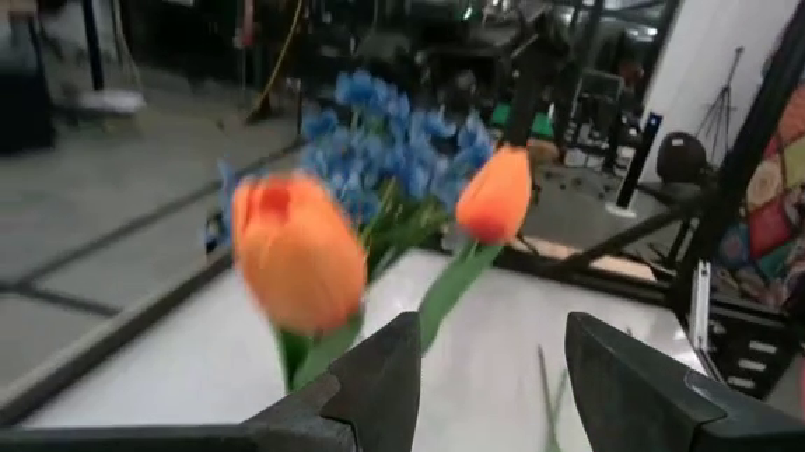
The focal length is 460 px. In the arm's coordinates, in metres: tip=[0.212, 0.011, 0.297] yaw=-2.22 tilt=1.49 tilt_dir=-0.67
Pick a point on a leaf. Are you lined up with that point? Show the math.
Leaf: pixel (471, 260)
Going straight down, the gripper lands: below the image
Offset right in the image: about 0.007 m
Offset up in the image: about 0.115 m
Image right, in the arm's axes = (cos(yaw), sin(yaw)) = (cos(-2.22), sin(-2.22)) = (-0.605, -0.797)
Image up, in the arm's axes = (-sin(yaw), cos(yaw)) = (0.797, -0.605)
Move = offset right * image right + offset up * image up = 0.007 * (-0.605, -0.797) + 0.115 * (0.797, -0.605) = (0.087, -0.075) m
New position = tip + move = (0.212, 0.011) + (0.087, -0.075) = (0.299, -0.064) m
Length of the move = sqrt(0.087^2 + (-0.075)^2) = 0.115 m
Lined up (within 0.02 m)? 0.115 >= 0.02, so no
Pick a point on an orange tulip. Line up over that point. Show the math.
Orange tulip: pixel (300, 253)
Going straight down, the gripper lands: below the image
Offset right in the image: about -0.049 m
Offset up in the image: about 0.007 m
Image right, in the arm's axes = (cos(yaw), sin(yaw)) = (cos(-2.22), sin(-2.22)) = (-0.605, -0.797)
Image up, in the arm's axes = (-sin(yaw), cos(yaw)) = (0.797, -0.605)
Move = offset right * image right + offset up * image up = -0.049 * (-0.605, -0.797) + 0.007 * (0.797, -0.605) = (0.035, 0.035) m
New position = tip + move = (0.212, 0.011) + (0.035, 0.035) = (0.247, 0.046) m
Length of the move = sqrt(0.035^2 + 0.035^2) = 0.049 m
Lined up to begin with (within 0.02 m)? 0.049 >= 0.02, so no
